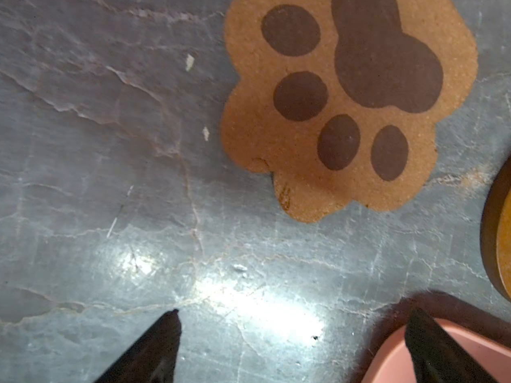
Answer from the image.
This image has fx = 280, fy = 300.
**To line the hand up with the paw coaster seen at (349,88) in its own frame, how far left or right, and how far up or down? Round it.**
right: 3 cm, up: 6 cm

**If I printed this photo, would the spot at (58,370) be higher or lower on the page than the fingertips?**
lower

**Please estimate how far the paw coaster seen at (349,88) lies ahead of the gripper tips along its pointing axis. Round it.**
~7 cm

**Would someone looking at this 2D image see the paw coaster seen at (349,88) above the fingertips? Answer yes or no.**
yes

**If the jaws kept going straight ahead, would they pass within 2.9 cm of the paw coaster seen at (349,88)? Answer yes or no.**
no

